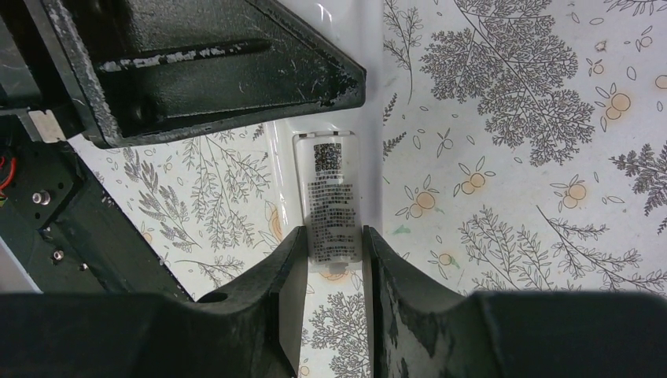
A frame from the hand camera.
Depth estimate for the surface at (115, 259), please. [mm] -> 302 mm
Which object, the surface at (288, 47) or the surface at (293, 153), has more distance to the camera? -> The surface at (293, 153)
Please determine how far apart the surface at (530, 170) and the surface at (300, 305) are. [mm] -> 185 mm
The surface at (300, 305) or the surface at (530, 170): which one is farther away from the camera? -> The surface at (530, 170)
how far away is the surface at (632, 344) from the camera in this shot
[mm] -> 30 mm
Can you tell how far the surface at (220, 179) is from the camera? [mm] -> 275 mm
